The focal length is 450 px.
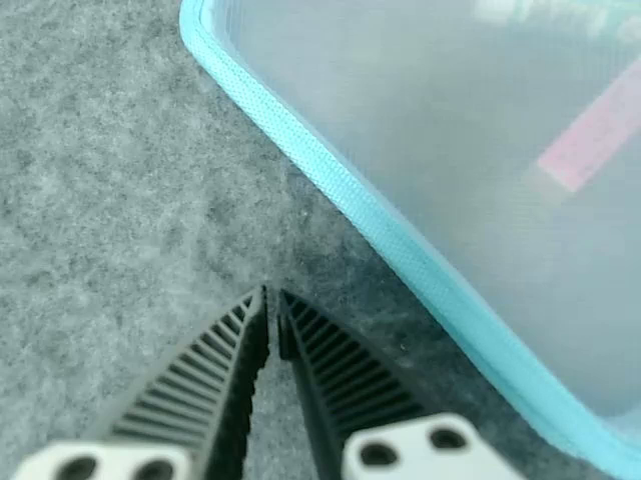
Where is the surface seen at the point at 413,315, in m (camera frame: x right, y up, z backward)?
(0.029, -0.022, -0.140)

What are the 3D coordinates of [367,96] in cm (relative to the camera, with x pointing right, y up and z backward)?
(1.6, 5.1, -15.7)

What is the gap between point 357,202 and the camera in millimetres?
143

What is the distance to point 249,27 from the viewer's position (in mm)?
168

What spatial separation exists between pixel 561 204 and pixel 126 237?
14.4cm

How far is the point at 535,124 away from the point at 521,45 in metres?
0.03

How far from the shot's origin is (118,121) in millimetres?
168

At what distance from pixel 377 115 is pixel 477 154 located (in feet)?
0.12

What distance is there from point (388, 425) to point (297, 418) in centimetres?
6.3

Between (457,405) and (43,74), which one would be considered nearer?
(457,405)

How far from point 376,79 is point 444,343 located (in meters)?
0.09

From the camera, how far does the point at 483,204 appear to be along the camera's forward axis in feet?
0.48

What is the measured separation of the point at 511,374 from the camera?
4.75 inches

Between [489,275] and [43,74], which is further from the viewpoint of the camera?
[43,74]

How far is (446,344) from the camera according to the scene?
13.7 cm

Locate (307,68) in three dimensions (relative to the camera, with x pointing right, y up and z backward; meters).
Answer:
(-0.004, 0.063, -0.161)

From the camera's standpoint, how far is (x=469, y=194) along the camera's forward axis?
0.15 m

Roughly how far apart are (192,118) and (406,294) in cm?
9.8

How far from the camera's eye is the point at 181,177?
0.526 ft

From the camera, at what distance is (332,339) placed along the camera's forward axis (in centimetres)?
10.8
